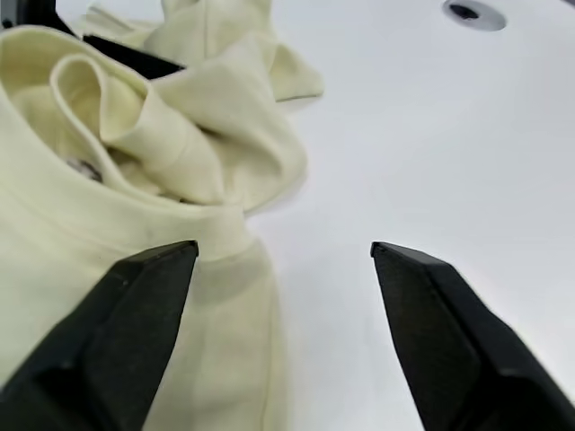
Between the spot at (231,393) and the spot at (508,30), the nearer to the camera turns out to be the spot at (231,393).
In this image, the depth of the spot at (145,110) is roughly 4.8 in.
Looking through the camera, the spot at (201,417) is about 4.1 in away.
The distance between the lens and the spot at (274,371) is 4.5 in.
